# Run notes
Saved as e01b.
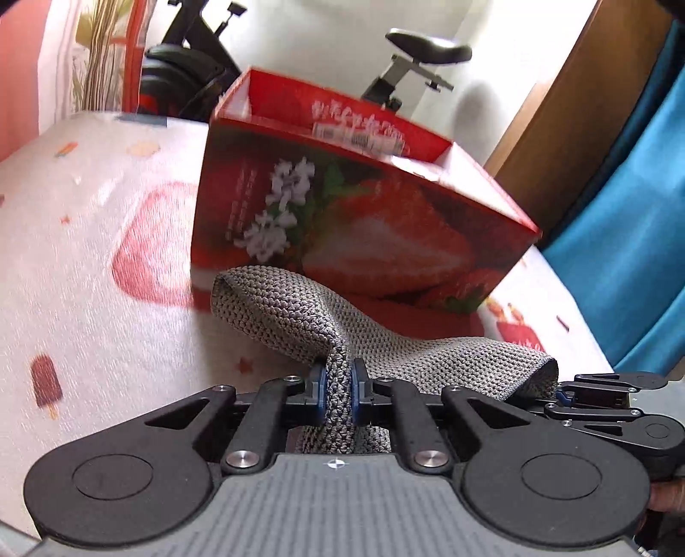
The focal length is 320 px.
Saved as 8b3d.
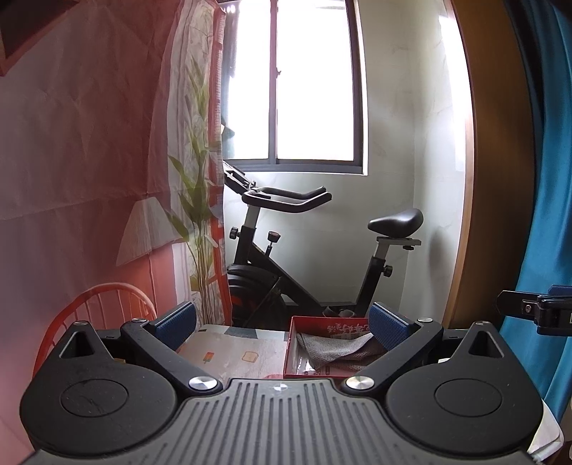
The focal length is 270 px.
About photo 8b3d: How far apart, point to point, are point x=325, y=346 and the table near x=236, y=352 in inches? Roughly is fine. 10in
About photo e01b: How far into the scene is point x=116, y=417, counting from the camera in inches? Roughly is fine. 5in
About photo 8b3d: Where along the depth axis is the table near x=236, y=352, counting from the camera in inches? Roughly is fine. 27in
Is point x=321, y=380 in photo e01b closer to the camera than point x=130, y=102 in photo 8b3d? yes
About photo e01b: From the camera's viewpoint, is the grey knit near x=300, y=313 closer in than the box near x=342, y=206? yes
